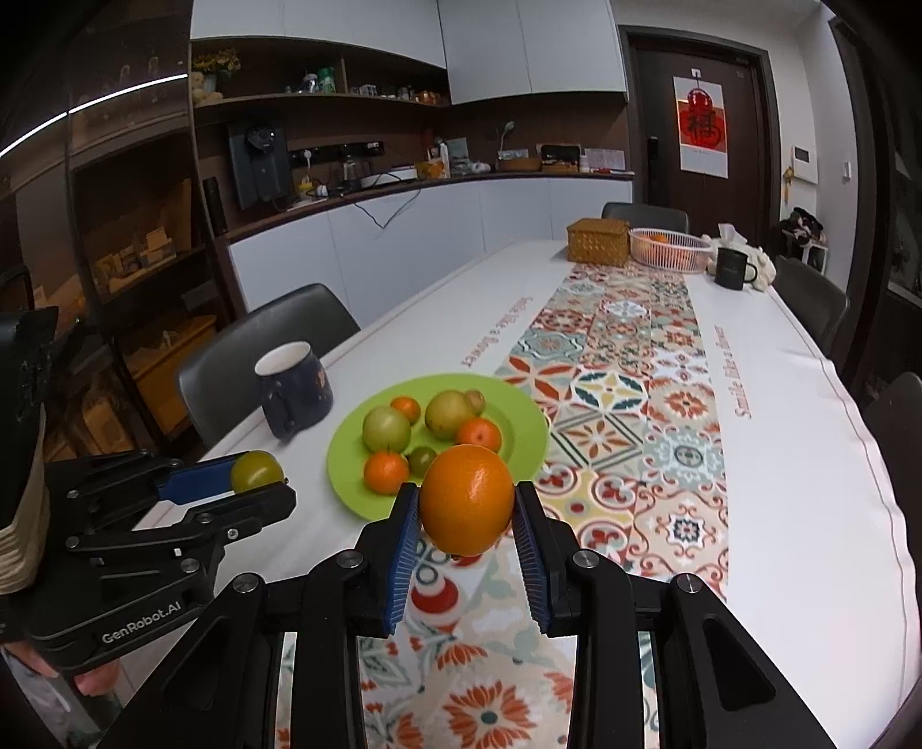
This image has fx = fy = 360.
> Estimate the orange seen at [465, 492]'s real width, not how big it looks in the image.
Width-wise, the orange seen at [465, 492] comes in at 0.030 meters.
> Between the plate and the wicker box seen at [597, 240], which is further from where the shot was taken?
Ranking the wicker box seen at [597, 240] and the plate by depth, the farther comes out as the wicker box.
> Looking at this photo, is the orange seen at [465, 492] or the dark cup seen at [731, 261] farther from where the picture was taken?
Comparing how far the orange seen at [465, 492] and the dark cup seen at [731, 261] are from the camera, the farther is the dark cup.
